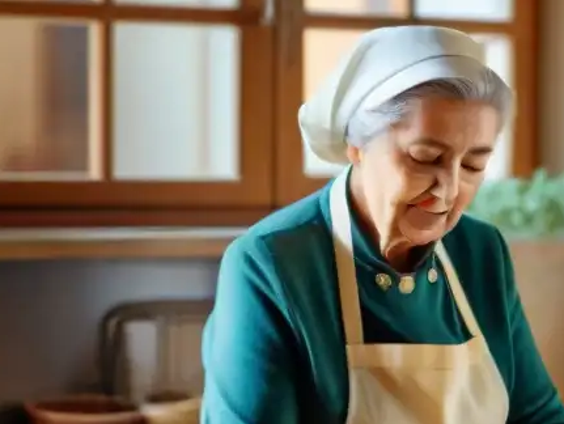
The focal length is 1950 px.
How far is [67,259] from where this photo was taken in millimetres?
4022

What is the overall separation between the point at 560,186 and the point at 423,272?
209cm

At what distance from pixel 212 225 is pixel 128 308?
404mm

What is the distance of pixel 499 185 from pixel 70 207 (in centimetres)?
104

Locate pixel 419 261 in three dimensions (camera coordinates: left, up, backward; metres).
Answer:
(-0.18, -0.07, -2.59)

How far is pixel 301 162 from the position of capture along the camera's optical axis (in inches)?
178

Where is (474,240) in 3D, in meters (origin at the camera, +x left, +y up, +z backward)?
(-0.27, -0.04, -2.72)

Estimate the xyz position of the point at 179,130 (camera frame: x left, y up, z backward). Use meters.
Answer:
(0.23, 0.18, -4.44)

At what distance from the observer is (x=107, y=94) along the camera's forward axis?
14.0 feet

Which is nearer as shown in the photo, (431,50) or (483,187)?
(431,50)

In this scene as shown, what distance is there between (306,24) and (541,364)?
6.22 feet

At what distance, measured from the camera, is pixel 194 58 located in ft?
14.6

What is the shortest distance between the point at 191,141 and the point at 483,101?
2.09m

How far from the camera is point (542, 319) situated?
4584mm

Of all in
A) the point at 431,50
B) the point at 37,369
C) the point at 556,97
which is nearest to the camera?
the point at 431,50

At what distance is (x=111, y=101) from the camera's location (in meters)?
4.30

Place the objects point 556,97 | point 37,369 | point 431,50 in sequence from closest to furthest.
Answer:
1. point 431,50
2. point 37,369
3. point 556,97

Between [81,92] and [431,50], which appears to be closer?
[431,50]

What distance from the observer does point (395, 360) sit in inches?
101

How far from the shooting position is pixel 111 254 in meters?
3.99

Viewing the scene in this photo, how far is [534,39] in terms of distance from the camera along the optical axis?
16.2 ft

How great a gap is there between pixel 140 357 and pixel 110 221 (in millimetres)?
374
